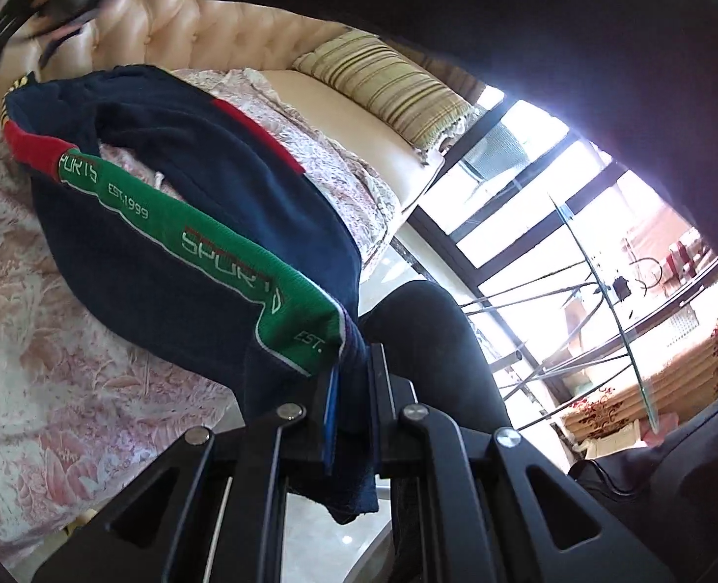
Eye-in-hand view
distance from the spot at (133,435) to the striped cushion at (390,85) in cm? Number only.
98
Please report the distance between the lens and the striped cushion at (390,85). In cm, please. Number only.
75
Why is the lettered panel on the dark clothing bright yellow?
It's actually green, with pale lettering.
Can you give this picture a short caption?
Gripper holding navy sports trousers over a sofa
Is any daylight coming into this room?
Yes, through the windows.
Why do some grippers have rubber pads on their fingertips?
Rubber adds friction, so objects are less likely to slip out of the grip.
